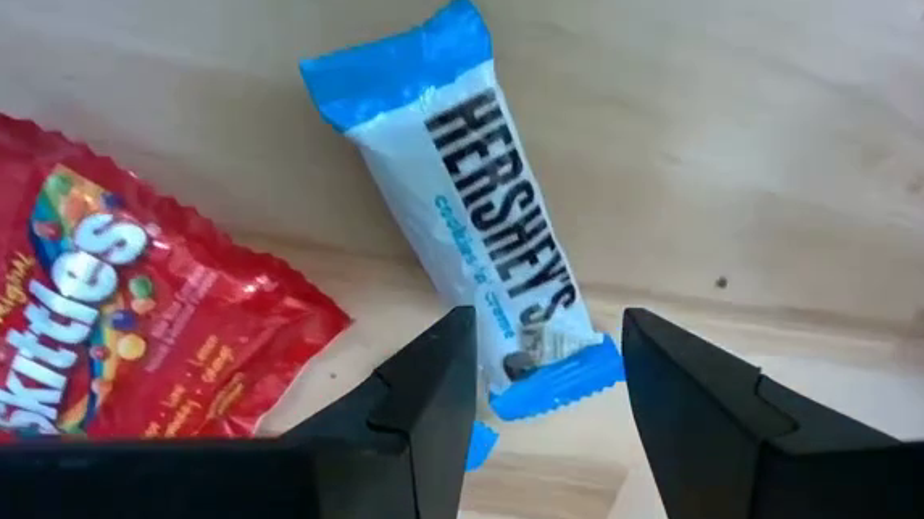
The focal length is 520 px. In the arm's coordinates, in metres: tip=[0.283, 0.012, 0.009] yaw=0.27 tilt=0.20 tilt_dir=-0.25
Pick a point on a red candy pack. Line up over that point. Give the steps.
Red candy pack: at (115, 315)
Spot straight below the gripper: (546, 314)
Offset right in the image ≈ -0.086 m
Offset up in the image ≈ 0.007 m
Image right, in the arm's axes = (cos(yaw), sin(yaw)) = (cos(0.27), sin(0.27)) = (0.964, 0.267)
Image up, in the arm's axes = (-sin(yaw), cos(yaw)) = (-0.267, 0.964)
Move = offset right × image right + offset up × image up = -0.086 × (0.964, 0.267) + 0.007 × (-0.267, 0.964) = (-0.085, -0.016) m
Goal = tip + move = (0.283, 0.012) + (-0.085, -0.016) = (0.198, -0.004) m
Distance to move = √((-0.085)² + (-0.016)²) = 0.086 m
Lined up already (within 0.02 m)? 0.086 ≥ 0.02, so no
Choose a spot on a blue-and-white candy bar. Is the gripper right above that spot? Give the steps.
Blue-and-white candy bar: at (466, 220)
Spot straight below the gripper: (546, 314)
Offset right in the image ≈ -0.016 m
Offset up in the image ≈ 0.024 m
Image right, in the arm's axes = (cos(yaw), sin(yaw)) = (cos(0.27), sin(0.27)) = (0.964, 0.267)
Image up, in the arm's axes = (-sin(yaw), cos(yaw)) = (-0.267, 0.964)
Move = offset right × image right + offset up × image up = -0.016 × (0.964, 0.267) + 0.024 × (-0.267, 0.964) = (-0.022, 0.019) m
Goal = tip + move = (0.283, 0.012) + (-0.022, 0.019) = (0.261, 0.031) m
Distance to move = √((-0.022)² + 0.019²) = 0.029 m
Lined up (within 0.02 m)? 0.029 ≥ 0.02, so no
